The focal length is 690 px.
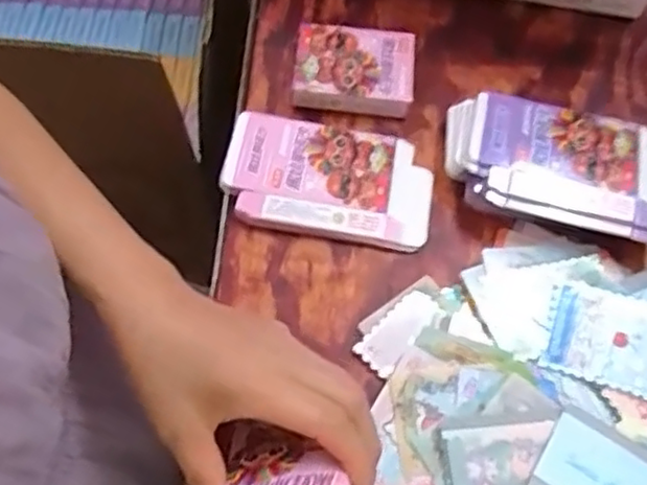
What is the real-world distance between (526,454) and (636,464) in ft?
0.223

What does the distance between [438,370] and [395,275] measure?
0.076m

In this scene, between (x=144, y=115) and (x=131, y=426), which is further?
(x=144, y=115)

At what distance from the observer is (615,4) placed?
568 mm

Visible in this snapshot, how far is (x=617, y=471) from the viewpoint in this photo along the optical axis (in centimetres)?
41.4

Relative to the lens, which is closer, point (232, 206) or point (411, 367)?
point (411, 367)

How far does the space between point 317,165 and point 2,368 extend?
0.281 m

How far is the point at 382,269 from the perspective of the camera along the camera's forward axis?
485mm

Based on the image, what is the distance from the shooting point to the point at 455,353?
0.442 meters

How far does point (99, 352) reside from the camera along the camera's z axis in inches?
17.34

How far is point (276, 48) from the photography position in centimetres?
55.9

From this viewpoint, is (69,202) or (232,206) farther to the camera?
(232,206)

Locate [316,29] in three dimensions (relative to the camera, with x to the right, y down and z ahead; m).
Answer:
(-0.006, -0.167, 0.539)

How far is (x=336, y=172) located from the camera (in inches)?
19.70

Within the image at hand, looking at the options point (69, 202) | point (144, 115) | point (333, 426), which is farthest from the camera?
point (144, 115)

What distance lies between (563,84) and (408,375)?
0.926ft

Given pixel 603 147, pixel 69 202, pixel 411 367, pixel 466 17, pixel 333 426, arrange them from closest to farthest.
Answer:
pixel 333 426, pixel 69 202, pixel 411 367, pixel 603 147, pixel 466 17

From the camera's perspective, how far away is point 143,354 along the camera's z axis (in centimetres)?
34.7

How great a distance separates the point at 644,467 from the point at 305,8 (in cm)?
42.5

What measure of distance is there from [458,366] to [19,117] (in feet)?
1.031

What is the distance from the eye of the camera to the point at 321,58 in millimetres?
531

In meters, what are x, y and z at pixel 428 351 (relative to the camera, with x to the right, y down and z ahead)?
(0.068, 0.071, 0.442)

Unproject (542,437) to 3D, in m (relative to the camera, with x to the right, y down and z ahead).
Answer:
(0.135, 0.120, 0.420)
